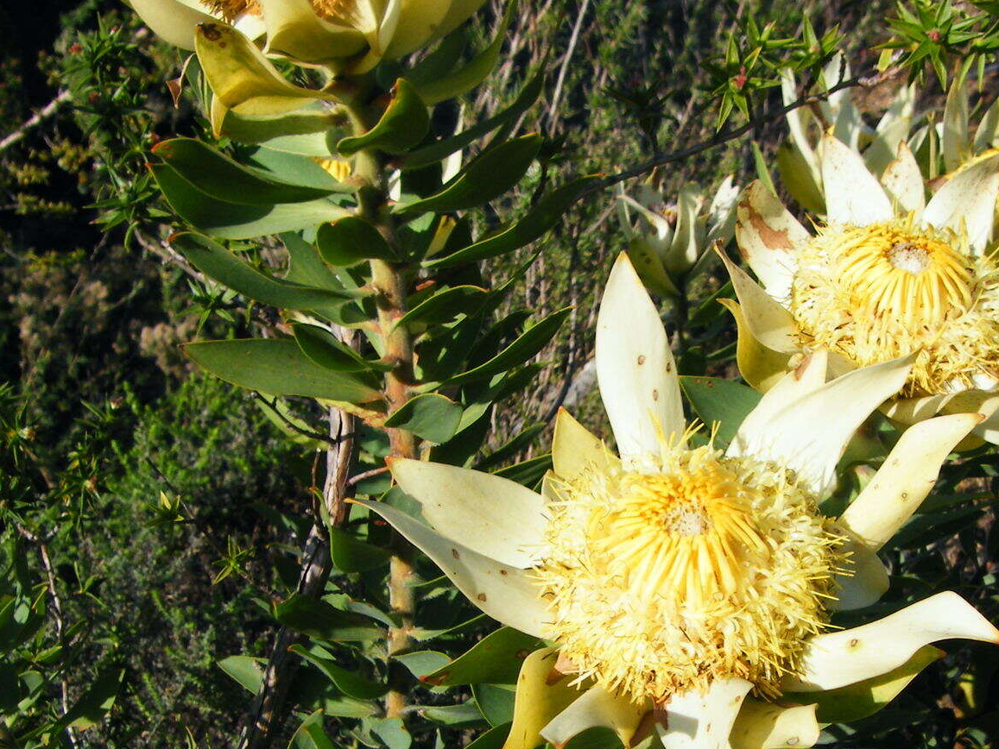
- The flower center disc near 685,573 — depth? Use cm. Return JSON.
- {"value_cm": 23.7}
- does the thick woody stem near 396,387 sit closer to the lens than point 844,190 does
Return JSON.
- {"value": true}
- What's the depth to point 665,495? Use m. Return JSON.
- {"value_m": 0.244}
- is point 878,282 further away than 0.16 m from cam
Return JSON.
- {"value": true}
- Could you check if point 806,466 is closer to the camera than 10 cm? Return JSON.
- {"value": false}
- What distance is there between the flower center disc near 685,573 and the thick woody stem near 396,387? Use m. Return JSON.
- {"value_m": 0.083}
